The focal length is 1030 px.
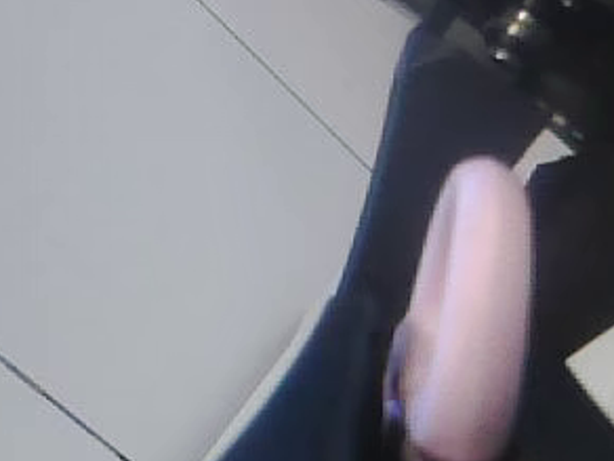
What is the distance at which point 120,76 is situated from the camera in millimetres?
1054

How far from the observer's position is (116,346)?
3.469 feet

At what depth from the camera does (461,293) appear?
0.09m

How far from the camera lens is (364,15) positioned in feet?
3.88

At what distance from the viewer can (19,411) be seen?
101.8 centimetres

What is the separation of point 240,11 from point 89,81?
18.1cm

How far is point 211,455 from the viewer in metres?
1.06

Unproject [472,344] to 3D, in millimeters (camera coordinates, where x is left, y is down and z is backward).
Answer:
(-14, 10, -89)

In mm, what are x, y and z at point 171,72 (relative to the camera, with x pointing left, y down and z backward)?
(140, -163, -1078)

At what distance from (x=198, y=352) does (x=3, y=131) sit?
293mm

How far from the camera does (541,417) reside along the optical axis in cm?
9.1

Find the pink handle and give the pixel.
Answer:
(467, 281)

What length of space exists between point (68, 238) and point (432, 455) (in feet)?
3.20

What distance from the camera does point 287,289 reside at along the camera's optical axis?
113.9 cm
